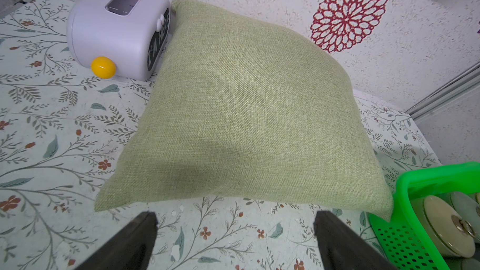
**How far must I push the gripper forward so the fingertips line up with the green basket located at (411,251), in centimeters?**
8.4

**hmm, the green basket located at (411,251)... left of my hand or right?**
right

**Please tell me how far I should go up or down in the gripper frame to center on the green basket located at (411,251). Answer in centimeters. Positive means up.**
-18.4

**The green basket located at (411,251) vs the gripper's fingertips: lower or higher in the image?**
lower

